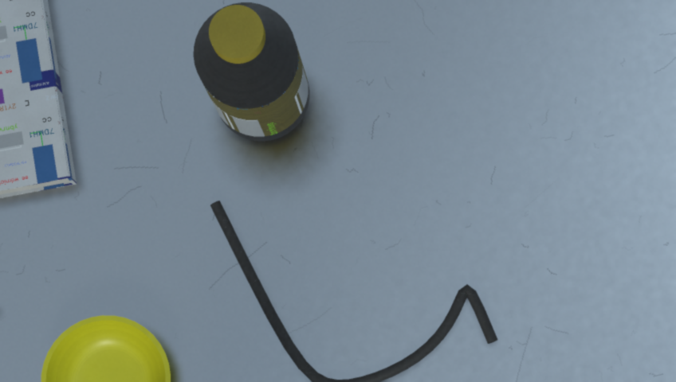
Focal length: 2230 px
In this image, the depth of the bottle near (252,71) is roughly 1.2 m.
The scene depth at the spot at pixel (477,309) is 1.3 m.
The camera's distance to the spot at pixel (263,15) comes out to 1.3 m.
